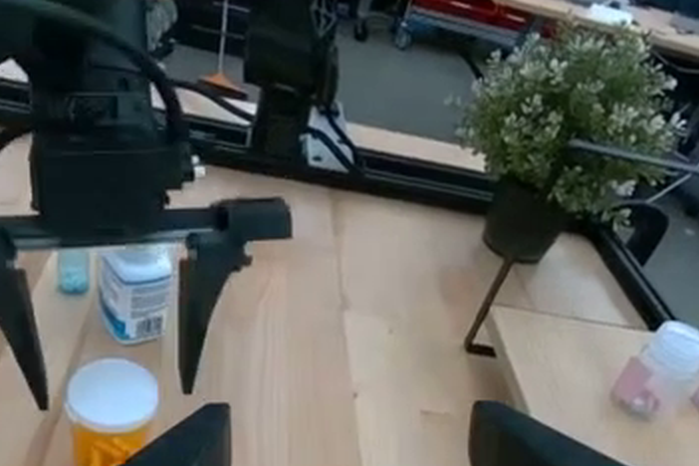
Question: Does the small orange pill bottle seen at (114,393) appear on the left or right relative to the tool tip?
Answer: Left, that's it.

Question: how far do I still have to push forward to be even with the small orange pill bottle seen at (114,393)
Answer: Estimated 19.1 centimeters.

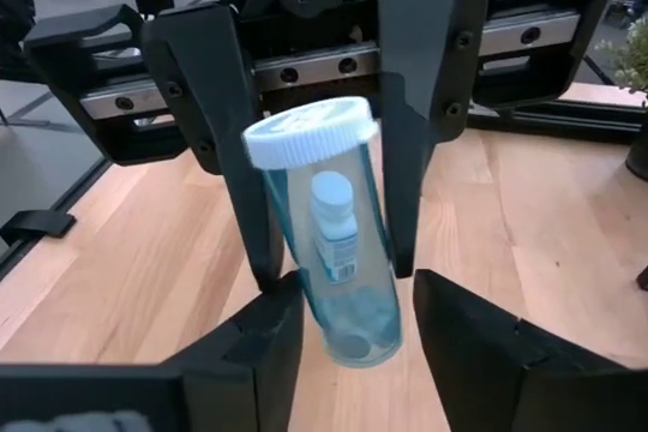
Question: Does the pale blue medicine bottle appear on the left or right relative to the tool tip?
Answer: Left, that's it.

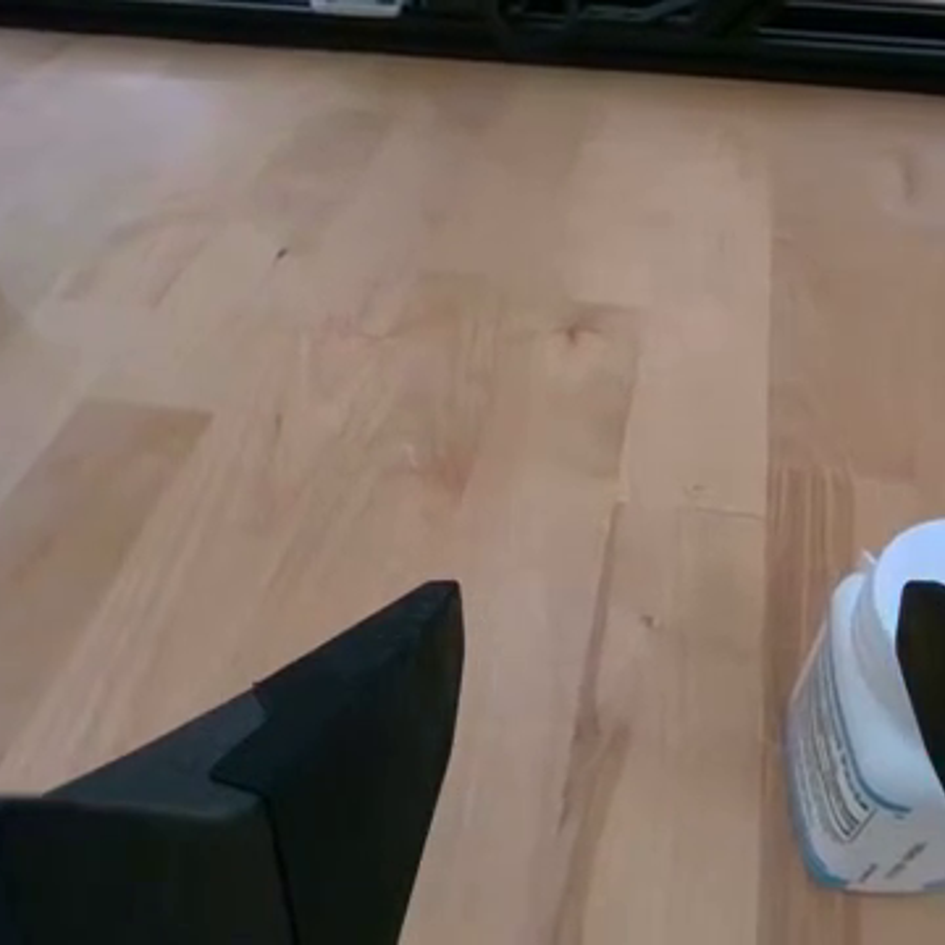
Question: Does the white bottle appear on the left or right relative to the tool tip?
Answer: Right, that's it.

